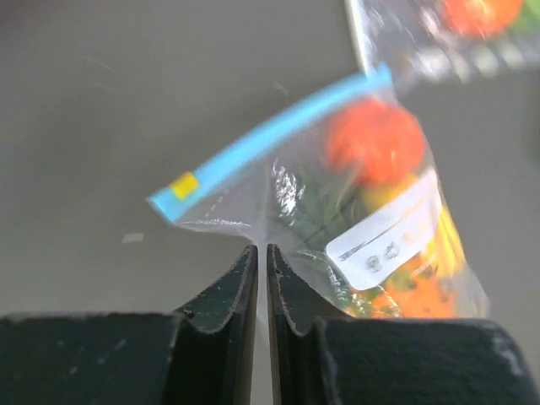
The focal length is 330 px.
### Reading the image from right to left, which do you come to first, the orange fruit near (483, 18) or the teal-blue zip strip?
the orange fruit

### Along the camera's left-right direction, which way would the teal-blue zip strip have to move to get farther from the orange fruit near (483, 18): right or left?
left

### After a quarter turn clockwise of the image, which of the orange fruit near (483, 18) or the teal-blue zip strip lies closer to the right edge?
the orange fruit

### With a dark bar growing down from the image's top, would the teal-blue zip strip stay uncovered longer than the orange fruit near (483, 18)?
yes

